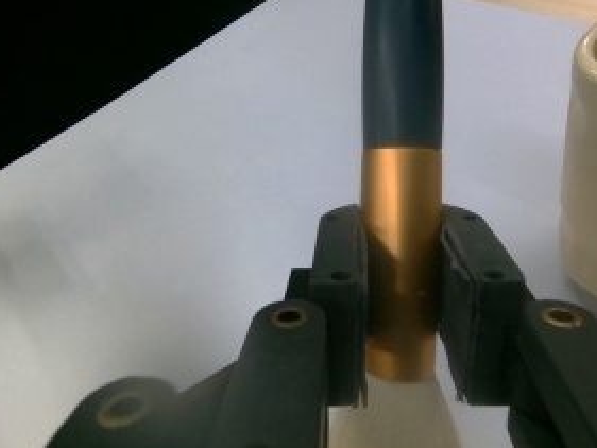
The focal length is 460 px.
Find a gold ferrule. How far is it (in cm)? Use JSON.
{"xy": [402, 168], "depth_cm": 7.8}
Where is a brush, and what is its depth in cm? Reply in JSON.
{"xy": [404, 73], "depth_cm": 7.8}
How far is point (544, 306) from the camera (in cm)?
6.8
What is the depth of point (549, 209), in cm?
22.8
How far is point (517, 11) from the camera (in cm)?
35.0
